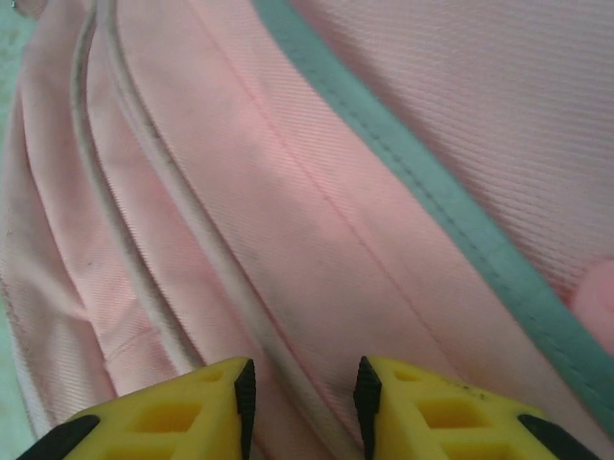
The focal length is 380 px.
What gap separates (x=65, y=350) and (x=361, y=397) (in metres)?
0.100

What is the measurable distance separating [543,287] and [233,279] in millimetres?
78

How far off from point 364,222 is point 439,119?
32 mm

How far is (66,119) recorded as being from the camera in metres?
0.148

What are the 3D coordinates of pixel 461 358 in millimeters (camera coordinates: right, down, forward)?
(37, 30, 90)

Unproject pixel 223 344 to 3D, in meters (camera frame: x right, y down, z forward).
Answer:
(-0.024, 0.032, 0.107)

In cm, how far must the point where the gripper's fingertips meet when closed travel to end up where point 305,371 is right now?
0.7

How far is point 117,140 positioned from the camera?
13.6 centimetres

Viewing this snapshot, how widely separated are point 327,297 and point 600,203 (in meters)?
0.066

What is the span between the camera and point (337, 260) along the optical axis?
4.04 inches

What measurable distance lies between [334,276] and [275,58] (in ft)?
0.221

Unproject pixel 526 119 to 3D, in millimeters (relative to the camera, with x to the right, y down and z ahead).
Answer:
(51, -27, 87)

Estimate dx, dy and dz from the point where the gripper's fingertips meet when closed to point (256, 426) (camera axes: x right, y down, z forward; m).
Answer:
(-0.014, 0.016, 0.007)

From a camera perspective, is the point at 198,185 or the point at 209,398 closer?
the point at 209,398

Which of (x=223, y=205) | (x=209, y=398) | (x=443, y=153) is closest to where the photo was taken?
(x=209, y=398)

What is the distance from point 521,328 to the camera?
8.5 centimetres

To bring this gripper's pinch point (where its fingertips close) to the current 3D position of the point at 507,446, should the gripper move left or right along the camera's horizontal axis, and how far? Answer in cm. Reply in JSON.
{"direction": "right", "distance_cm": 3.0}

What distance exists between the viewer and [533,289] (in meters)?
0.084

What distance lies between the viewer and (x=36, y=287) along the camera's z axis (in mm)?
130

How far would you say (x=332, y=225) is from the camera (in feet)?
0.343

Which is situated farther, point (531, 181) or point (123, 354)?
point (123, 354)

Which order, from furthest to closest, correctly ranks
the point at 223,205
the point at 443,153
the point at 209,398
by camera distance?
the point at 223,205 > the point at 443,153 > the point at 209,398

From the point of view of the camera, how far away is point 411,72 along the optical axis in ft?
0.320

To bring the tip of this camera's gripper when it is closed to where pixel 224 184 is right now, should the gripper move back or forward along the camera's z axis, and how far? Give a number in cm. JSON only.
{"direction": "forward", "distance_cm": 2.2}

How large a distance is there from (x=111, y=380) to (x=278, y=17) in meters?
0.125

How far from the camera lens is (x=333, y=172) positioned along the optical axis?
105 millimetres

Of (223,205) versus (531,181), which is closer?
(531,181)
